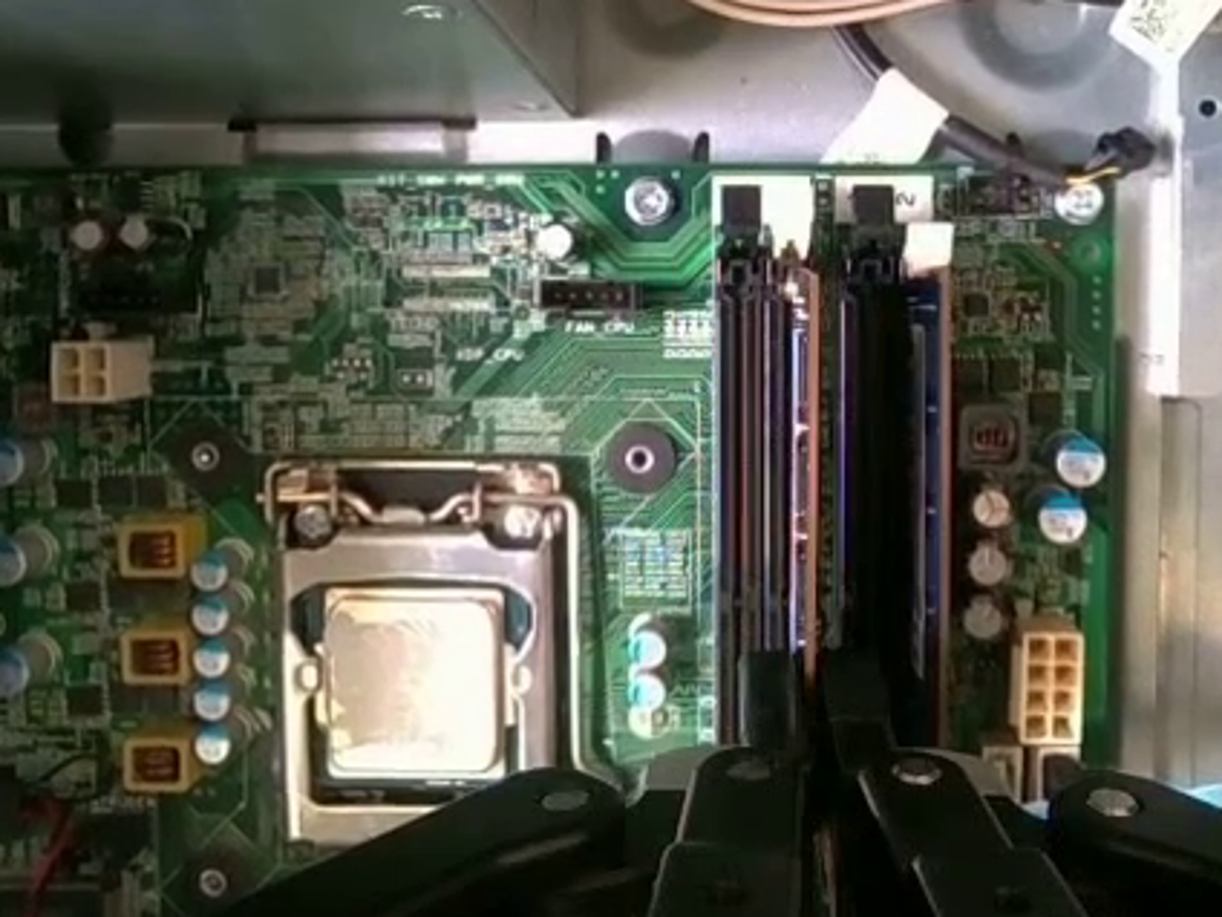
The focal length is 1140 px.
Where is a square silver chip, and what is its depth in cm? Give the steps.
Location: (413, 656)
Edges: (413, 586), (413, 780)
Size in the image = 780 - 586 = 194 px
Real size: about 3.3 cm
Distance from the camera = focal length * real size / size in the image = 1140 * 3.3 / 194 = 19.4 cm
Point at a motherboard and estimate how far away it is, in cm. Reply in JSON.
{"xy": [252, 511], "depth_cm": 19.4}
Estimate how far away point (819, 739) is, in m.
0.134
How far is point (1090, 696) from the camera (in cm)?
19.5
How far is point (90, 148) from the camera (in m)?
0.200
